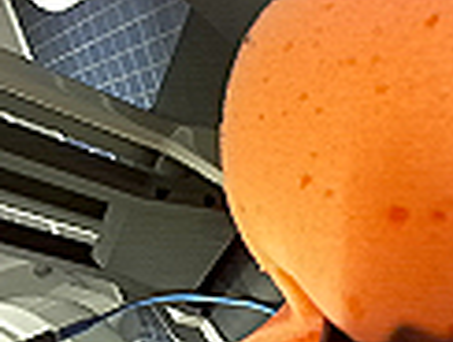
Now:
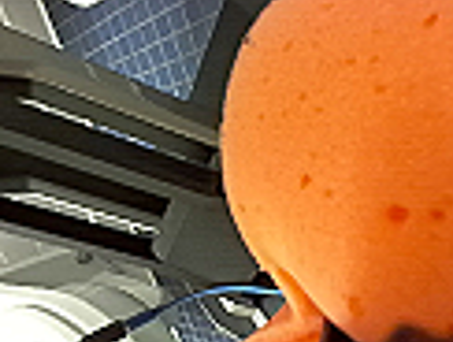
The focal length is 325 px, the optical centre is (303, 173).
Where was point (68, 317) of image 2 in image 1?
[15, 332]
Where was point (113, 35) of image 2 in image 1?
[82, 42]
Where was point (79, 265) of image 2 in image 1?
[38, 277]
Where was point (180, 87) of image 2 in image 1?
[150, 95]
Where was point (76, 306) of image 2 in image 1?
[27, 321]
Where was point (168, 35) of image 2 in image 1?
[143, 42]
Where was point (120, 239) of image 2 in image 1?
[59, 245]
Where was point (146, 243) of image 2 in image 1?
[87, 249]
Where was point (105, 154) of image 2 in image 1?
[38, 155]
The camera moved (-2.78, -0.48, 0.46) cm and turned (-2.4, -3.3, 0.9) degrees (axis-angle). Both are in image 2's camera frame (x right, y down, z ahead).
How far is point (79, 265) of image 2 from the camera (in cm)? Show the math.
In image 1: (38, 277)
Lens distortion: small
With the camera's turn undone = (38, 277) rotated by (2.4, 3.3, -0.9) degrees = (72, 262)
Disparity in x = 72 - 79 = -7 px, too small to triangulate
Depth: about 97.8 cm
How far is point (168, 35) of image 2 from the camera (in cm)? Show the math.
In image 1: (143, 42)
Lens distortion: small
With the camera's turn undone = (143, 42) rotated by (2.4, 3.3, -0.9) degrees = (161, 32)
Disparity in x = 161 - 168 = -7 px, too small to triangulate
Depth: about 77.0 cm
